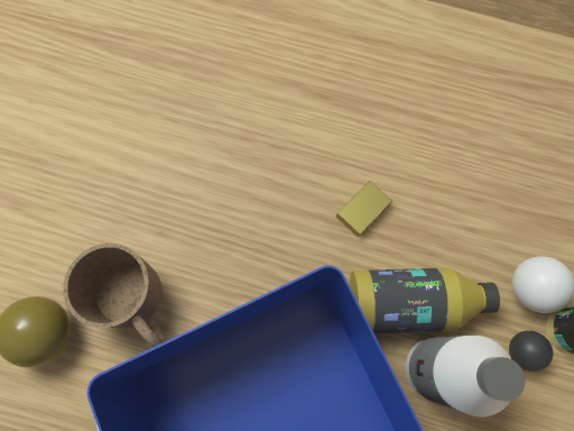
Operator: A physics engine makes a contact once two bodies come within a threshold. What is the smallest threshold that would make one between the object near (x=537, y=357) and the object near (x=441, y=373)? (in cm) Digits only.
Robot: 4.1
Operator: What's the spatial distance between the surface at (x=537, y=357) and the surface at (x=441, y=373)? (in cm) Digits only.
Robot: 13.9
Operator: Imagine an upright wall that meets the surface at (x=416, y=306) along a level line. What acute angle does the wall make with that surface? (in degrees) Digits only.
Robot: 73
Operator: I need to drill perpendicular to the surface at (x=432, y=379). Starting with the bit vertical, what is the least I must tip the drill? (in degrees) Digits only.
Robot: 90
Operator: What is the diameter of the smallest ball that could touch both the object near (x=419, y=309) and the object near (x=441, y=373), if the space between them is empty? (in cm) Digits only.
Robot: 0.6
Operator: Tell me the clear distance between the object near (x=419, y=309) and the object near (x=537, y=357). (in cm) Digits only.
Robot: 3.2
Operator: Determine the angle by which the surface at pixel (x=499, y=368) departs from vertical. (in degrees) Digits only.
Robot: 90
